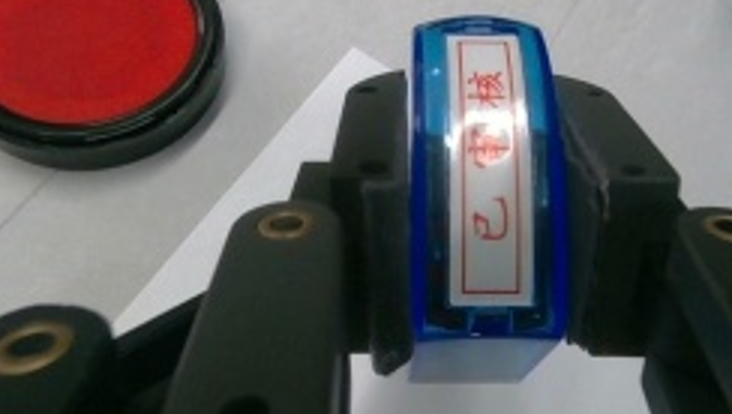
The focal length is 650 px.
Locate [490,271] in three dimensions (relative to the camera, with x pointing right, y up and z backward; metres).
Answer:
(0.018, -0.009, -0.094)

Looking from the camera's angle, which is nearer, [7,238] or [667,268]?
[667,268]

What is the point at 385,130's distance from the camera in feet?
0.316

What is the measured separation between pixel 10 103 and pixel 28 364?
0.121 metres

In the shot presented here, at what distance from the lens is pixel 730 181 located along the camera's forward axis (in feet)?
0.630

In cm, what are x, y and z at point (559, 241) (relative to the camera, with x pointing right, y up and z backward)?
(2.9, -0.5, -9.4)

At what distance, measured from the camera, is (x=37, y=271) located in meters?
0.160

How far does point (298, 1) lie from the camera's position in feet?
0.653

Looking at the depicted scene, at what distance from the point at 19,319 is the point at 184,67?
115mm

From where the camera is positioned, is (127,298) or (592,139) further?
(127,298)

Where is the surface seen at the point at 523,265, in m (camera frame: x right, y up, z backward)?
(0.023, -0.009, -0.093)

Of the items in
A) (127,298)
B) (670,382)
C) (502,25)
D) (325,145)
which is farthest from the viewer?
(325,145)

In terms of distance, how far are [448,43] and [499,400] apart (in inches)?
3.71

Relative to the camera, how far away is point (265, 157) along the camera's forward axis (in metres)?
0.177

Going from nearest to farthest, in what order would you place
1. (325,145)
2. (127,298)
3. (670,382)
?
(670,382)
(127,298)
(325,145)

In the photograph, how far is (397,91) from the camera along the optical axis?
0.359ft

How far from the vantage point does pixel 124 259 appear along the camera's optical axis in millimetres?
163

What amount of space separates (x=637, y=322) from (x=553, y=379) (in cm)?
7.9

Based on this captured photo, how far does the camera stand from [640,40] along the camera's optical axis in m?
0.210

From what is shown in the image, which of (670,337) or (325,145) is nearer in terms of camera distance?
(670,337)

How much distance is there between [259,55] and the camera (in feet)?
0.624

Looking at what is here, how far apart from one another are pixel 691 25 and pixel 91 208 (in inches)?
7.81
